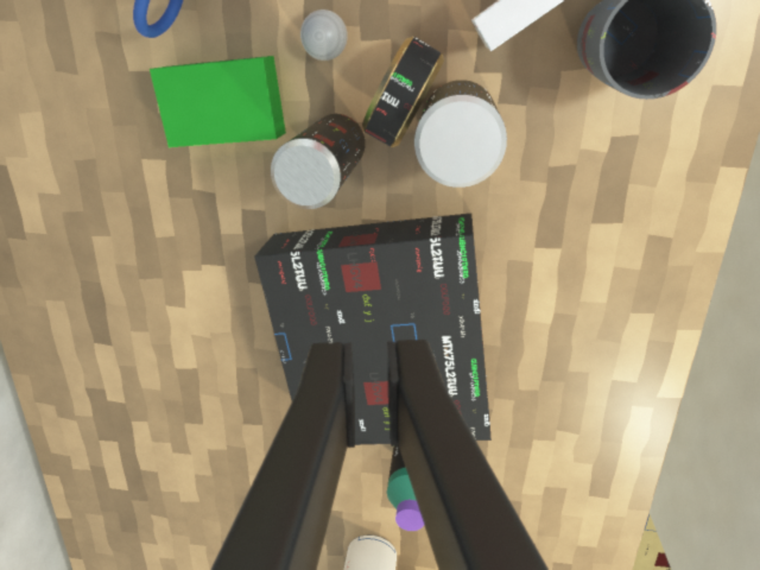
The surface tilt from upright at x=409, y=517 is 90°.
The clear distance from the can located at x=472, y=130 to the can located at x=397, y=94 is 4 mm.
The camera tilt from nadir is 26°.
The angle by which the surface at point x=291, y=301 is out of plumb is 90°.
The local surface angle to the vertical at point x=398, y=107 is 84°.
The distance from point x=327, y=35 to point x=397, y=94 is 88 mm.
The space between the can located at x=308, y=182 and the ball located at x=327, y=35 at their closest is 47 mm.
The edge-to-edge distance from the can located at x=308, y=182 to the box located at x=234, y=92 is 24 mm.
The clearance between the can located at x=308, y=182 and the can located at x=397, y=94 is 10 mm.
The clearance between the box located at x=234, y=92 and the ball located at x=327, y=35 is 34 mm.
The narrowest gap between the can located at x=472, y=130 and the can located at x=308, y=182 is 56 mm.
